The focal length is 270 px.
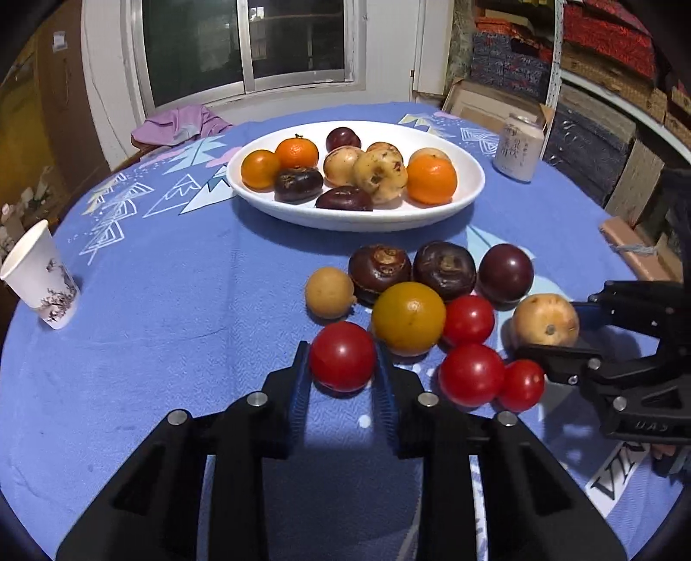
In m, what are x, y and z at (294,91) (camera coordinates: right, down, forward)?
(-0.229, -0.946, 1.039)

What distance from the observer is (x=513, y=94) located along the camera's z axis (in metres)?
0.815

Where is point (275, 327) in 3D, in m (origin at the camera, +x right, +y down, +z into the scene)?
(-0.038, 0.025, 0.148)

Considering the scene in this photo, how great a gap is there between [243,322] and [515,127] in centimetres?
37.8

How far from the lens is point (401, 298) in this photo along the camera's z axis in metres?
0.120

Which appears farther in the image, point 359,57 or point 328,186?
point 359,57

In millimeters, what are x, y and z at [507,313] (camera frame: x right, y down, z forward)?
(111, 20, 152)

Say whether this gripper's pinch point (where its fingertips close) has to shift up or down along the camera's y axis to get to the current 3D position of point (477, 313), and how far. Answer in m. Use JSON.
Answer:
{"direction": "up", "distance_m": 0.020}

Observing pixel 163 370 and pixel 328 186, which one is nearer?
pixel 163 370

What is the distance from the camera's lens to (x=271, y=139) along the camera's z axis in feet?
0.932

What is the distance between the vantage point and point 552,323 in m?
0.109

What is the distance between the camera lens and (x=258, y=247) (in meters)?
0.195

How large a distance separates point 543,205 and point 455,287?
240 millimetres

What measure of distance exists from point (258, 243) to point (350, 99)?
52.70 inches

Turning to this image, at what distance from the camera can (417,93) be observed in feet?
3.883

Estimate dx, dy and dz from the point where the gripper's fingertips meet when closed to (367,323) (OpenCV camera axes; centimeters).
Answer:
(1.5, -1.3, 2.0)

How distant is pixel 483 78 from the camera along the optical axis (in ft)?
3.317

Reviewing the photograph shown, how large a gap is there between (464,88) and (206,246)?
1570 mm

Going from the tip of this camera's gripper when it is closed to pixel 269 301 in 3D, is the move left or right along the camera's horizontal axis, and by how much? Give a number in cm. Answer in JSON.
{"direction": "left", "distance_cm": 4.5}

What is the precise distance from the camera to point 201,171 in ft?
1.000

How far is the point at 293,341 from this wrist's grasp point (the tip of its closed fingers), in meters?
0.029

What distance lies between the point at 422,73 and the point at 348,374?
162.7 cm

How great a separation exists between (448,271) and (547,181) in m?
0.342

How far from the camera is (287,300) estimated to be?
16.1 cm

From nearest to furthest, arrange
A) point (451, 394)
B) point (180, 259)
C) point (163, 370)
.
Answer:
point (451, 394) < point (163, 370) < point (180, 259)

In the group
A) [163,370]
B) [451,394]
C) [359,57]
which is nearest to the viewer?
[451,394]
